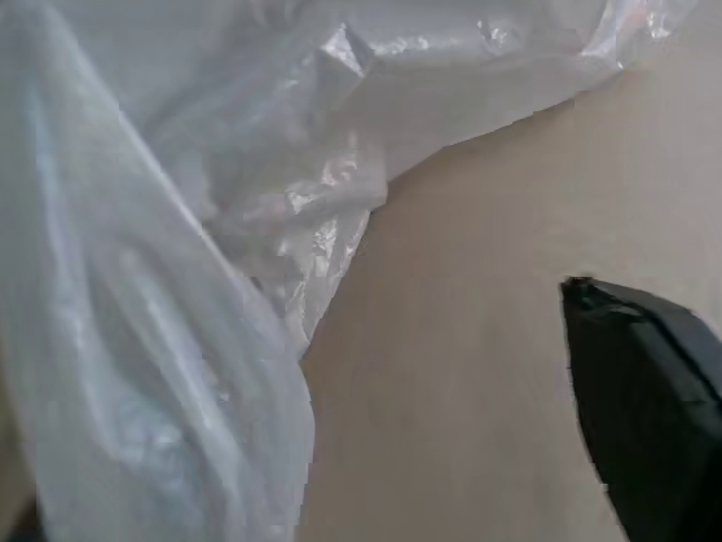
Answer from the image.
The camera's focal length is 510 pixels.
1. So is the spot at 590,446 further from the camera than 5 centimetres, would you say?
yep
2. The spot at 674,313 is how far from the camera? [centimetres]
7.2 centimetres
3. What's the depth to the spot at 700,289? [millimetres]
163 millimetres
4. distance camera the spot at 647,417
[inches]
2.6 inches
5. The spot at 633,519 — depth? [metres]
0.071 metres
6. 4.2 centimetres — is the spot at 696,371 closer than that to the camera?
nope
